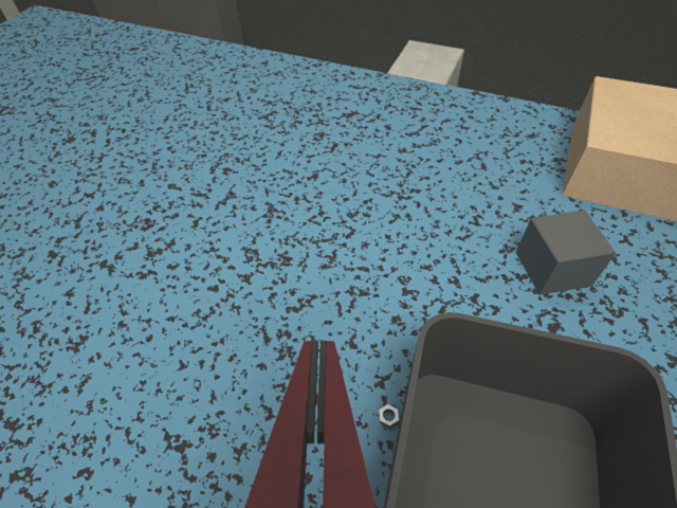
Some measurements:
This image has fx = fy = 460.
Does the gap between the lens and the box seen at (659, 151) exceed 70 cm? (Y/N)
N
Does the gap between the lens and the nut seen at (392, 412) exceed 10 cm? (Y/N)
Y
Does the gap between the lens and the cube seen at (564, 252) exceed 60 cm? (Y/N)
N
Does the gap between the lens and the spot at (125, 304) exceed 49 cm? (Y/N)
N
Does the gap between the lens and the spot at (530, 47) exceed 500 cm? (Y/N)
N
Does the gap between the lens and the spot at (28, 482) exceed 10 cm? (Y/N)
Y
